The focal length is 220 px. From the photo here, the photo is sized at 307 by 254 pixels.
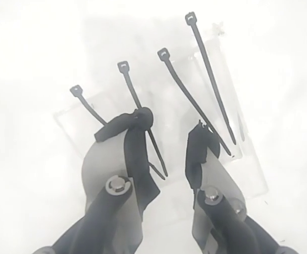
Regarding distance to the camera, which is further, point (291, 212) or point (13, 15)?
point (291, 212)

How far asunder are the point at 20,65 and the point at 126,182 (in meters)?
0.128

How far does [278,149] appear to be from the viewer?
16.5 centimetres

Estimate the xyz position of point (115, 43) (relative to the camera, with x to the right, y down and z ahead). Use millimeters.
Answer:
(-24, -54, 154)

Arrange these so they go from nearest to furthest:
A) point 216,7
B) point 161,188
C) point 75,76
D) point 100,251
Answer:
point 100,251
point 216,7
point 75,76
point 161,188

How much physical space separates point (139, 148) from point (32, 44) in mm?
109

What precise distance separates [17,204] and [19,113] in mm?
90

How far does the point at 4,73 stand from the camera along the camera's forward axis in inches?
6.71

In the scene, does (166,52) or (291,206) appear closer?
(166,52)

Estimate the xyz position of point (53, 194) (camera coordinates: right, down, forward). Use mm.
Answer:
(-88, 62, 205)

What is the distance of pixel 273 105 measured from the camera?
15.5cm

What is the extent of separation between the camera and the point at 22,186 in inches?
8.07

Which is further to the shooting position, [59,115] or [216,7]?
[59,115]

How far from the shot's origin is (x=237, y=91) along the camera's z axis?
154mm

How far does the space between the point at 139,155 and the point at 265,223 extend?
15.1cm

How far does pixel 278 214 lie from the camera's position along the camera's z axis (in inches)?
7.27

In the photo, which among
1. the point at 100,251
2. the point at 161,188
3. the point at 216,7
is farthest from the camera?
the point at 161,188

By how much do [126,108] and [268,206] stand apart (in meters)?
0.146

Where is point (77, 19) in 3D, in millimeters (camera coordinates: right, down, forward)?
(-48, -68, 152)

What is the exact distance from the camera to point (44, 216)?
0.214 m

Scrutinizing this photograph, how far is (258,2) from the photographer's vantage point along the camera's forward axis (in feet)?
0.445

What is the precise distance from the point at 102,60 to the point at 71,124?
56mm

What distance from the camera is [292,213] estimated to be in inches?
7.20
